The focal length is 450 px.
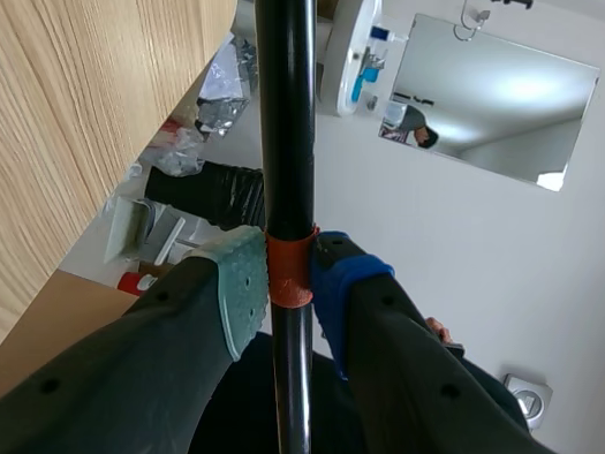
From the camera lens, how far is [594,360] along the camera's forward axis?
2.109 meters

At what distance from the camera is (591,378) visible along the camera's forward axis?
2.115 metres

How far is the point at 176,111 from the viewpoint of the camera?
1651mm

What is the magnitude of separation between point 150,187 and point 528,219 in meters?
1.769

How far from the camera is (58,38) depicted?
204 mm

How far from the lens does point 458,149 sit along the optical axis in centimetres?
213.1

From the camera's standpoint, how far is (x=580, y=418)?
83.97 inches

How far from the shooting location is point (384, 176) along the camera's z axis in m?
2.192

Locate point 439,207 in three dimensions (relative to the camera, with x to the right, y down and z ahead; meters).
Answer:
(0.672, -0.093, 2.175)

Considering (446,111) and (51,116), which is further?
(446,111)

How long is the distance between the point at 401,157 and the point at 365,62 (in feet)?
1.542

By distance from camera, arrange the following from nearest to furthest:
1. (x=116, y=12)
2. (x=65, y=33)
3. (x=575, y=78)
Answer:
(x=65, y=33), (x=116, y=12), (x=575, y=78)

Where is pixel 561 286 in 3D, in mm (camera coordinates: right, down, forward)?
(1267, 290, 2112)

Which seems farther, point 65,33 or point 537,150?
point 537,150

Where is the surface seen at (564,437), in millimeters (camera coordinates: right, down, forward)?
(1314, 1059, 2151)

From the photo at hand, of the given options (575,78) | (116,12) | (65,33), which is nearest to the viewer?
(65,33)

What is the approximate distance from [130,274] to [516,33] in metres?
2.101

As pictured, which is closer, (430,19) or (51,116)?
(51,116)

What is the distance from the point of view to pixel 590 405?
6.962ft

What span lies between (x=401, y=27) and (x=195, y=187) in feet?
3.993

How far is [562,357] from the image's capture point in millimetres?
2134

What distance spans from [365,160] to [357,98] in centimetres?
29.6

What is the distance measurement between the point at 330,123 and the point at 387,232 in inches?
23.58
